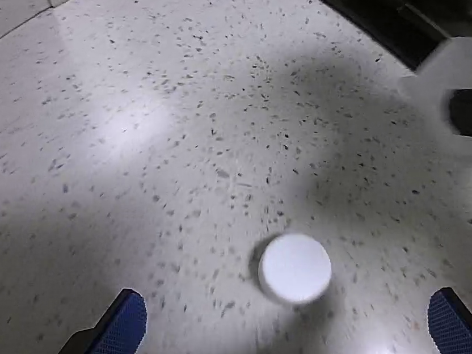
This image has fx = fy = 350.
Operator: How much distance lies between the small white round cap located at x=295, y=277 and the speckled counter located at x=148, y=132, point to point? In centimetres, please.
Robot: Roughly 11.1 centimetres.
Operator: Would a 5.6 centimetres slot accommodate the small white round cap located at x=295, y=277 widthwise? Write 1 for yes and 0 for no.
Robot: 1
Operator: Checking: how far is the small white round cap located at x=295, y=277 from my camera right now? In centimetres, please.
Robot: Roughly 15.0 centimetres.
